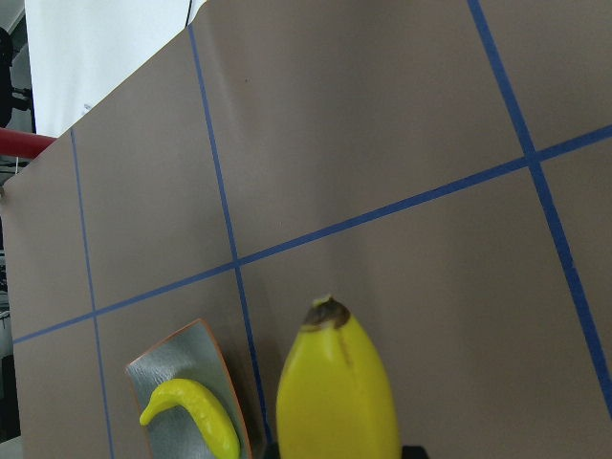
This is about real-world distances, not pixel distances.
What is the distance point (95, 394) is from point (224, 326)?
1.316 feet

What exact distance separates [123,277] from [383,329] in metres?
0.524

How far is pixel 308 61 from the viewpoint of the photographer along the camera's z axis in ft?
1.873

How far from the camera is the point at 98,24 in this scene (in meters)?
1.071

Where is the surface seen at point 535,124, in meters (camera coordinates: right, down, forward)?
(0.213, -0.097, 0.411)

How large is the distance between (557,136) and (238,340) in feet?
1.536

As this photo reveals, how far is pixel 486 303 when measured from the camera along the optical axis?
43.3cm

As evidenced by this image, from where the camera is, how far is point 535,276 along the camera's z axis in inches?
16.05

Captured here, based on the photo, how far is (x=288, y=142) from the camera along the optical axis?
587mm

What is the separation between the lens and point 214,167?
0.670 m

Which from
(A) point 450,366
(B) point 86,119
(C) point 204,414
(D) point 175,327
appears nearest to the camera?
(A) point 450,366

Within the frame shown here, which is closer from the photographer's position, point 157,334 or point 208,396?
point 208,396

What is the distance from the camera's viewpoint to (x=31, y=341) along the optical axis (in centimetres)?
103.0

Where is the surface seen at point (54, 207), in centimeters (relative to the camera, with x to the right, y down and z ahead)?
(-55.9, -4.5, 97.6)

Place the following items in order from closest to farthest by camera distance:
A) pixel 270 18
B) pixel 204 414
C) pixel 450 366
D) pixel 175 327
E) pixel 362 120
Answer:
pixel 450 366, pixel 362 120, pixel 204 414, pixel 270 18, pixel 175 327

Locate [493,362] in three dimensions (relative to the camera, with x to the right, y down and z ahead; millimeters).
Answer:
(182, 131, 427)

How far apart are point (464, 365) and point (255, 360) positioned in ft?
0.941

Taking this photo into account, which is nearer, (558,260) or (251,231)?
(558,260)

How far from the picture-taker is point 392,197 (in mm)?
496

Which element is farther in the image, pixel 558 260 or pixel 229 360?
pixel 229 360

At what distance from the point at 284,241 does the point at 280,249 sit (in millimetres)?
12

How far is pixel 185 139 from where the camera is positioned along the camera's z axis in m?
0.711

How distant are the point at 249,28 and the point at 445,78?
31.3cm
